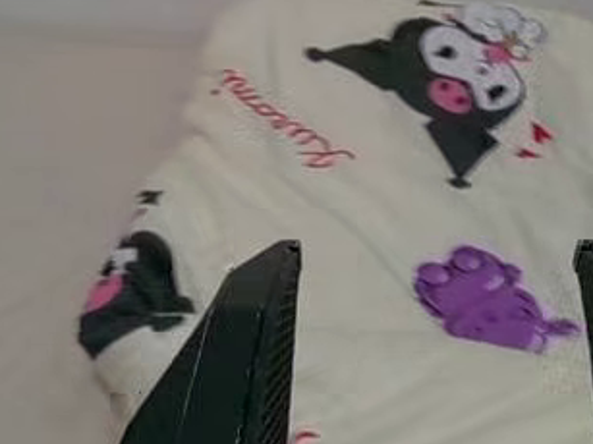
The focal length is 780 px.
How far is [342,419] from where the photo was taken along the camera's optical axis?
1.400ft

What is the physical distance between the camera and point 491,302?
551 millimetres

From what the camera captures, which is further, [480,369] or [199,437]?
[480,369]

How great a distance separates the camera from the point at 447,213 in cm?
62.9

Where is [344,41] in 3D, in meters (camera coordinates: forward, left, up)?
(0.774, -0.049, 0.181)

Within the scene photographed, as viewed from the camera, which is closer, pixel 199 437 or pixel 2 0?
pixel 199 437

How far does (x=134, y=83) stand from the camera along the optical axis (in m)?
0.843

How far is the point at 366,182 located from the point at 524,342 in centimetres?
19.7

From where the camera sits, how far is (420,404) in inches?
16.78

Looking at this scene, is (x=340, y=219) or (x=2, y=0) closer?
(x=340, y=219)

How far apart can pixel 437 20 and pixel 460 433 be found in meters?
0.505

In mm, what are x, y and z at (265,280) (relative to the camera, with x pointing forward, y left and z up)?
(94, 4, -7)

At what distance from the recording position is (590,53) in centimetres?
78.3

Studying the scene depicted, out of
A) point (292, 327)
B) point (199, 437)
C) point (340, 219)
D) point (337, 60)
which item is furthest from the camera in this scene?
point (337, 60)

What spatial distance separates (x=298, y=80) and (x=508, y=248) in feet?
0.859

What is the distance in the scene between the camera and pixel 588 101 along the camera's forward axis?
2.447 ft

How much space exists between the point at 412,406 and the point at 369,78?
399 mm

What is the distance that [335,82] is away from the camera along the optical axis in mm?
737

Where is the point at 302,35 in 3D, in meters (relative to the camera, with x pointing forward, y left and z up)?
(0.779, -0.006, 0.187)

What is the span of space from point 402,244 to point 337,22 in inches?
11.86

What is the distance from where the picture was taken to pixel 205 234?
0.579 meters

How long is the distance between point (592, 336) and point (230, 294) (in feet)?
0.171

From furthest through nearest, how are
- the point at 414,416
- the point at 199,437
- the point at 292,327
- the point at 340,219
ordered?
the point at 340,219 → the point at 414,416 → the point at 292,327 → the point at 199,437
